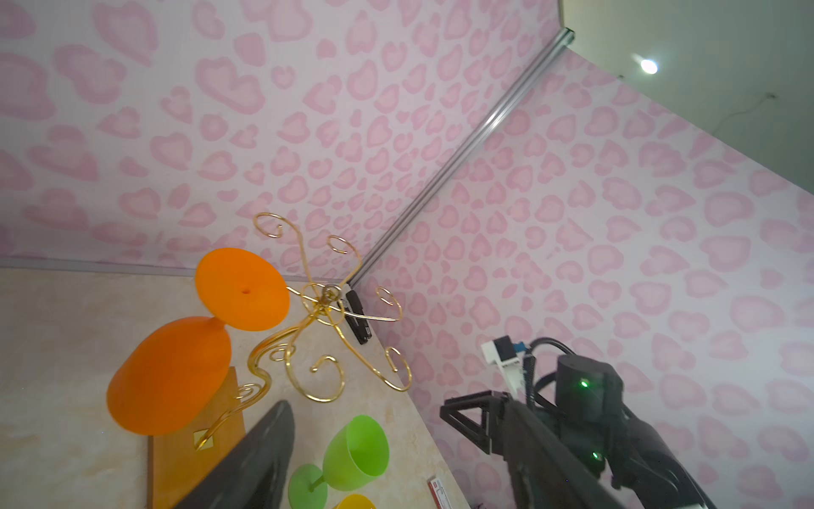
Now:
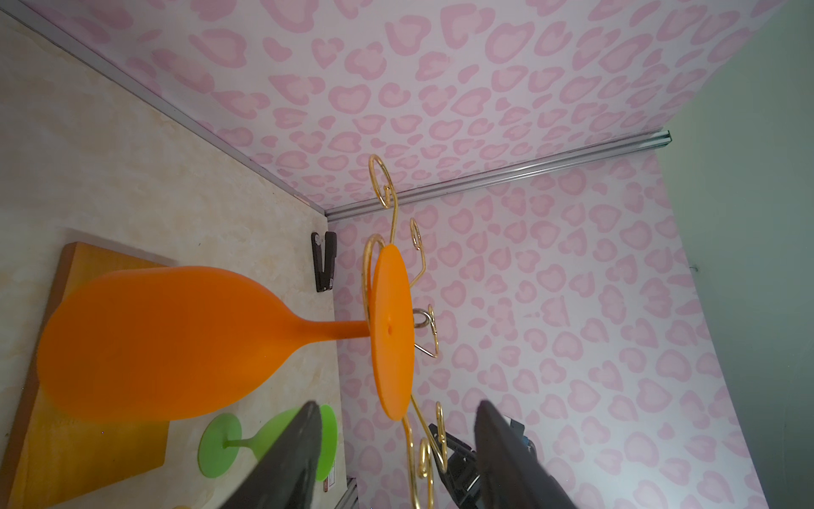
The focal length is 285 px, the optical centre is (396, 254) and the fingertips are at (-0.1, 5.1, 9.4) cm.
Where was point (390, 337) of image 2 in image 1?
[246, 295]
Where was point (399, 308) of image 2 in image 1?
[257, 277]
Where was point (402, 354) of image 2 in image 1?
[270, 302]
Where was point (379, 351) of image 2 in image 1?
[224, 297]
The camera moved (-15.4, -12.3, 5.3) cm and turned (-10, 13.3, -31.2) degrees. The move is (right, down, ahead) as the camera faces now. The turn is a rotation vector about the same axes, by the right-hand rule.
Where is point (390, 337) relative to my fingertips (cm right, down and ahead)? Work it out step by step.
In image 1: (246, 295)
Lens distortion: small
Corrected for the turn = (246, 295) rotated by (10, -13.3, 31.2) degrees = (162, 130)
Parallax in x = 162 - 390 = -228 px
Pixels from centre = 162 - 396 = -234 px
Depth = (focal length · move right - pixels from centre · move ahead) / parallax = (285 · (-15.4) - (-234) · 5.3) / (-228) = (-4389 - (-1240.2)) / (-228) = -3148.8 / (-228) = 13.8 cm
Right of the camera ≈ -0.3 cm
Down from the camera ≈ 3.7 cm
From the fingertips = (right, down, depth) - fingertips = (-0.3, 3.7, 13.8) - (-0.1, 5.1, 9.4) = (-0.2, -1.4, 4.4) cm
If I closed now, would that point be between the fingertips? no
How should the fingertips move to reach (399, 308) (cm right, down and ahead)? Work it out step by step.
In image 1: (257, 277)
Lens distortion: small
Corrected for the turn = (257, 277) rotated by (10, -13.3, 31.2) degrees = (186, 119)
Parallax in x = 186 - 399 = -213 px
Pixels from centre = 186 - 396 = -210 px
Depth = (focal length · move right - pixels from centre · move ahead) / parallax = (285 · (-15.4) - (-210) · 5.3) / (-213) = (-4389 - (-1113)) / (-213) = -3276 / (-213) = 15.4 cm
Right of the camera ≈ 0.2 cm
Down from the camera ≈ 2.7 cm
From the fingertips = (right, down, depth) - fingertips = (0.2, 2.7, 15.4) - (-0.1, 5.1, 9.4) = (0.3, -2.4, 6.0) cm
If I closed now, would that point be between the fingertips? no
